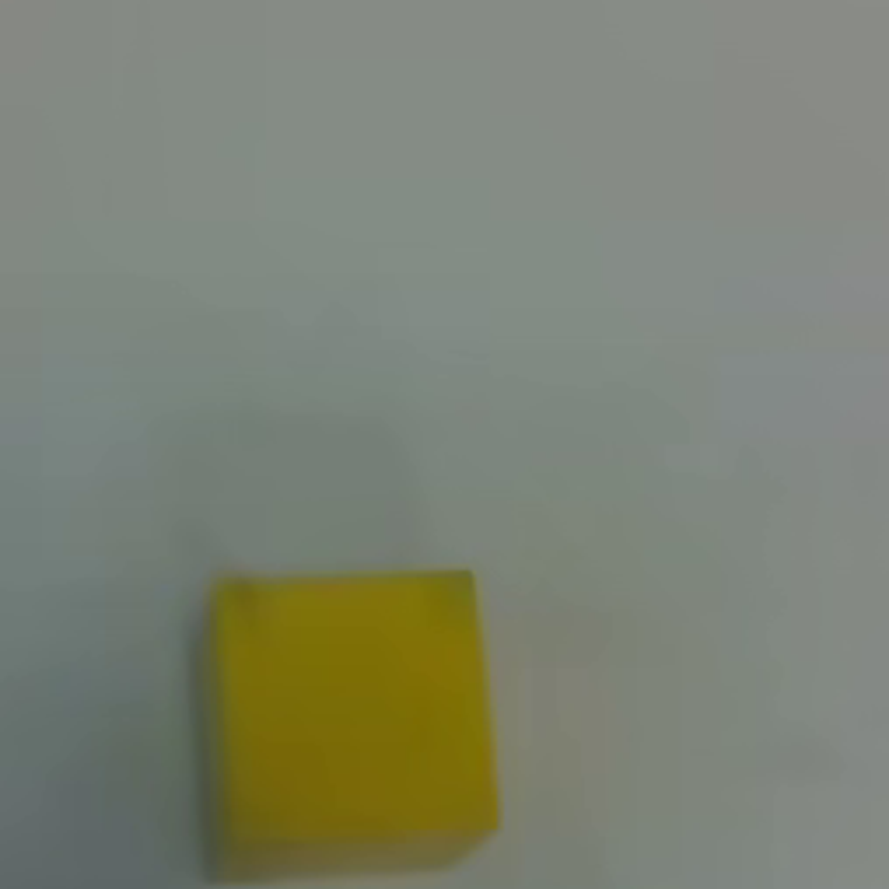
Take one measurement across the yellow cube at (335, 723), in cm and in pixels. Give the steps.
Actual size ≈ 4.0 cm
Opposite edges: (215, 730), (487, 715)
Apparent size = √((487 − 215)² + (730 − 715)²) = 272 px
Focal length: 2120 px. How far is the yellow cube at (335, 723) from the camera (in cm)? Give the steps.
Depth = focal length × actual size / apparent size = 2120 × 4.0 / 272 = 31.2 cm
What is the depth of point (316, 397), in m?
0.37
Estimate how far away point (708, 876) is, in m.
0.35
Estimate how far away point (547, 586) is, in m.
0.36
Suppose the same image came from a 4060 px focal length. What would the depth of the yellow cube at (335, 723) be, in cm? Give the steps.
Depth = focal length × actual size / apparent size = 4060 × 4.0 / 272 = 59.7 cm
